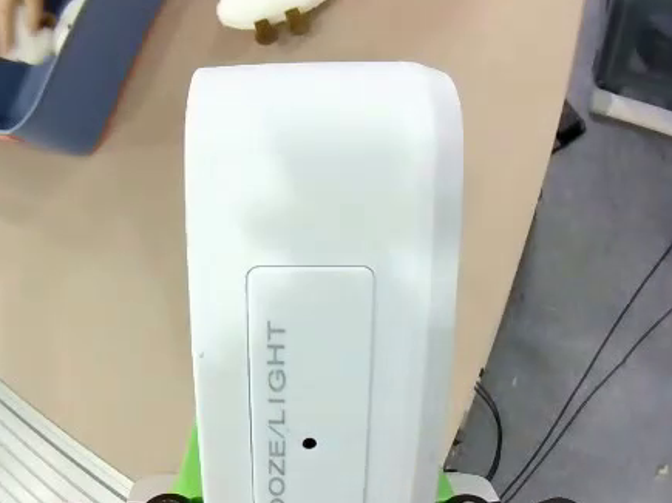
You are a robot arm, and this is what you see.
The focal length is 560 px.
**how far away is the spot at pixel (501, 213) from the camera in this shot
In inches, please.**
That's 14.3 in.

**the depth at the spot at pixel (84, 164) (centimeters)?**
Maybe 51.8 cm.

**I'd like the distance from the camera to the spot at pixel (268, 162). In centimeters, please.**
8.4 cm.

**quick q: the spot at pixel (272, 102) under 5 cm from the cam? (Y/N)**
N

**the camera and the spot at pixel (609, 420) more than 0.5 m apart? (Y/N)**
Y

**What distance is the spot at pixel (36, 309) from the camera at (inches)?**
19.7 in.

